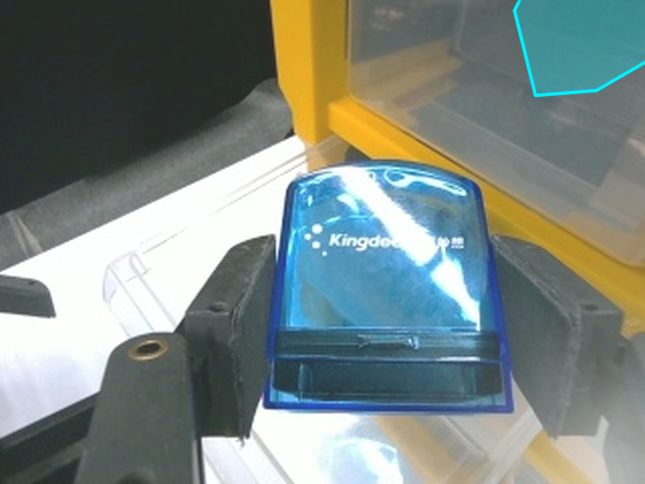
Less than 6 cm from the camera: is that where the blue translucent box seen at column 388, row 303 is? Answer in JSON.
{"answer": false}

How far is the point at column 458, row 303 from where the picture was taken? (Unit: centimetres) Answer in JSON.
{"answer_cm": 9.1}

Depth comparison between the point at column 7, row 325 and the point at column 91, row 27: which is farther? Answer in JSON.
{"answer": "point at column 91, row 27"}

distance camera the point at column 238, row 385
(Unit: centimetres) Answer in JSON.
{"answer_cm": 7.5}

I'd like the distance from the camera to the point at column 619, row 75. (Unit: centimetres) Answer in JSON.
{"answer_cm": 9.1}

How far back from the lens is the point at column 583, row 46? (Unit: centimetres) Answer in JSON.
{"answer_cm": 9.4}

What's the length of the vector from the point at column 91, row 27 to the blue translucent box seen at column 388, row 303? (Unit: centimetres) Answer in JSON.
{"answer_cm": 137.4}

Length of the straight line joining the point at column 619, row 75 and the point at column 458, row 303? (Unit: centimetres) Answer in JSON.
{"answer_cm": 6.0}

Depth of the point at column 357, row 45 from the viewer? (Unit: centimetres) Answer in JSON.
{"answer_cm": 15.0}

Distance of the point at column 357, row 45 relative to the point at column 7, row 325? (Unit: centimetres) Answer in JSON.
{"answer_cm": 35.8}

